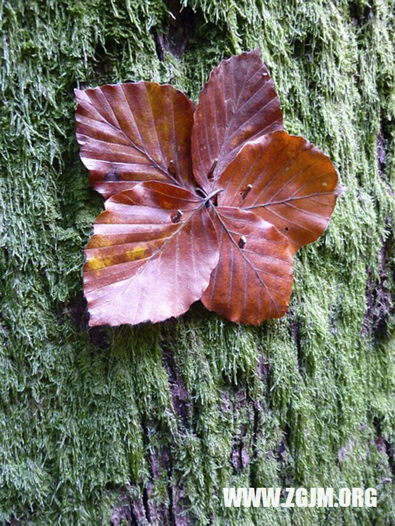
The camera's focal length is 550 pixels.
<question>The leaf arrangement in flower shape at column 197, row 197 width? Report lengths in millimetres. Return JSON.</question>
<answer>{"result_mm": 140}</answer>
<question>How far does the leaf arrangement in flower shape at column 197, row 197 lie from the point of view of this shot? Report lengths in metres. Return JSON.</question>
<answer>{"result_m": 0.273}</answer>
